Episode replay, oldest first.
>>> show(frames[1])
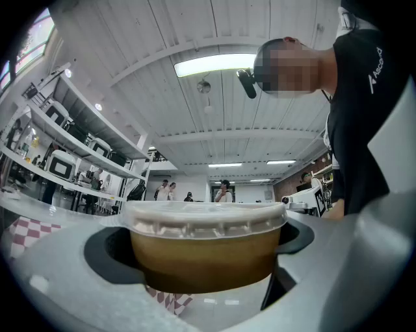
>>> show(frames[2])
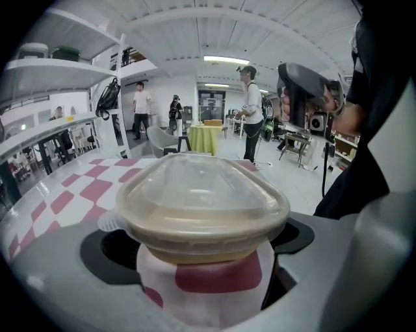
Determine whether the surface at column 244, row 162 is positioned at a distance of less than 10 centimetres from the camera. nope
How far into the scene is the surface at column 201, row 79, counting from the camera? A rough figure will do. around 313 centimetres
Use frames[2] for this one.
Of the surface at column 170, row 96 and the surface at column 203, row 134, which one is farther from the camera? the surface at column 170, row 96
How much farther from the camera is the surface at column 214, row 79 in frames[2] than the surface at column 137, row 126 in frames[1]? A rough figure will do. 145 centimetres
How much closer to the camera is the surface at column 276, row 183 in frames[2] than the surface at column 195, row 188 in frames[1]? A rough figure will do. 270 centimetres
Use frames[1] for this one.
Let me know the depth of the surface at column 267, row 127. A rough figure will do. around 192 centimetres
